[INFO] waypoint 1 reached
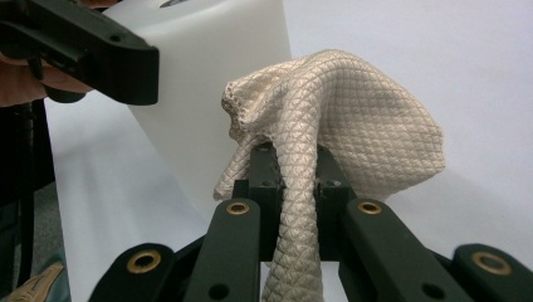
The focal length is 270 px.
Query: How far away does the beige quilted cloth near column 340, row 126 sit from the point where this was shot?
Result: 100 millimetres
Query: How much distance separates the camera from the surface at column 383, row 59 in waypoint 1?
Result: 270 millimetres
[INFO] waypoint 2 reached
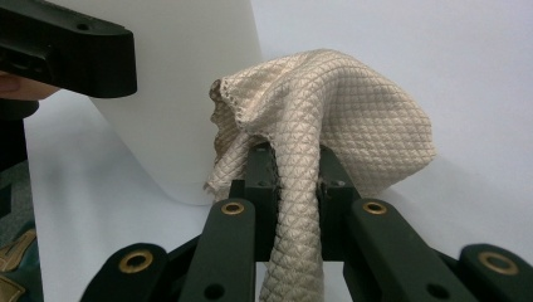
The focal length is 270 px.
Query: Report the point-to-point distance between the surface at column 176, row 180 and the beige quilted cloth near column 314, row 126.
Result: 98 millimetres
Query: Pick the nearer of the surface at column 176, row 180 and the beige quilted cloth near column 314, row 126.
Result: The beige quilted cloth near column 314, row 126
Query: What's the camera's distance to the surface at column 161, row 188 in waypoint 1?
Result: 216 millimetres
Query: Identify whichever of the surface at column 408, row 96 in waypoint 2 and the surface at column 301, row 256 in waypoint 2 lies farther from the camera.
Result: The surface at column 408, row 96 in waypoint 2
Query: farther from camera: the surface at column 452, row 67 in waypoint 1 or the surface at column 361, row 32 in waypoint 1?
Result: The surface at column 361, row 32 in waypoint 1
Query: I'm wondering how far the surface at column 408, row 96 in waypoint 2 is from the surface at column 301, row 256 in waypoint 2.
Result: 66 millimetres
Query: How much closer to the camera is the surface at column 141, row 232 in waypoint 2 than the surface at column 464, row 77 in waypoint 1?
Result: 66 millimetres
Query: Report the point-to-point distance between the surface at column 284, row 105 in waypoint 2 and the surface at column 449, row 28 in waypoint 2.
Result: 227 millimetres
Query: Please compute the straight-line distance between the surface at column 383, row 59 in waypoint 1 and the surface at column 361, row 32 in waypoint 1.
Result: 70 millimetres
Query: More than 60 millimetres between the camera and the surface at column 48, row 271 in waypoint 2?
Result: Yes
